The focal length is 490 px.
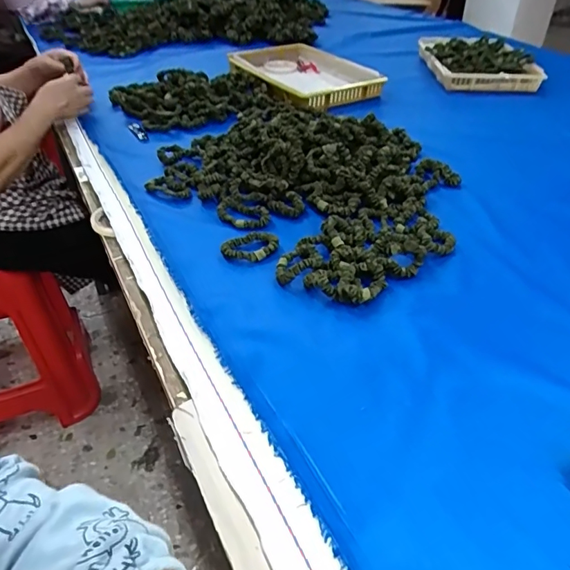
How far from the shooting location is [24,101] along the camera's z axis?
47.14 inches

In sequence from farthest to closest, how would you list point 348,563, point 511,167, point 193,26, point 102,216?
1. point 193,26
2. point 511,167
3. point 102,216
4. point 348,563

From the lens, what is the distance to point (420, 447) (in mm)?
451

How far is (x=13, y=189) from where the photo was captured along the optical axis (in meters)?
1.080

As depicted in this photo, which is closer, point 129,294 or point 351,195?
point 129,294

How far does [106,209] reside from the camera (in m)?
0.762

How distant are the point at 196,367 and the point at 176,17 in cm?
211.8

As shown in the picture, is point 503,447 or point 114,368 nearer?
point 503,447

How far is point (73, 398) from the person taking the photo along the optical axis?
1.440m

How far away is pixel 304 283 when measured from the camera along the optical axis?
0.628 m

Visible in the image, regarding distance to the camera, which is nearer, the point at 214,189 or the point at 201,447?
the point at 201,447

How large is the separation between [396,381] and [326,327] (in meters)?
0.108

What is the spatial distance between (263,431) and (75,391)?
1.165 meters

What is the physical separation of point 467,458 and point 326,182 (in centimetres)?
50.8

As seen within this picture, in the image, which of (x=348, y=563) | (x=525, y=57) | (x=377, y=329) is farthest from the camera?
(x=525, y=57)

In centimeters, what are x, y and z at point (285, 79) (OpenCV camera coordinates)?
(0.1, -63.3, 152.2)

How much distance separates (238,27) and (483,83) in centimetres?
104.2

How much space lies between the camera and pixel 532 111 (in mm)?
1247

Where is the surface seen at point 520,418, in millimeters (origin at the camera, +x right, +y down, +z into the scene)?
(229, 130, 481)

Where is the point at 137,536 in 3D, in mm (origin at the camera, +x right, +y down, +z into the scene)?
(-84, 143, 282)

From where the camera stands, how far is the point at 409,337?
1.837ft

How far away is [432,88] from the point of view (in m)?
1.412

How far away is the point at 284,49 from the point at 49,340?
46.10 inches
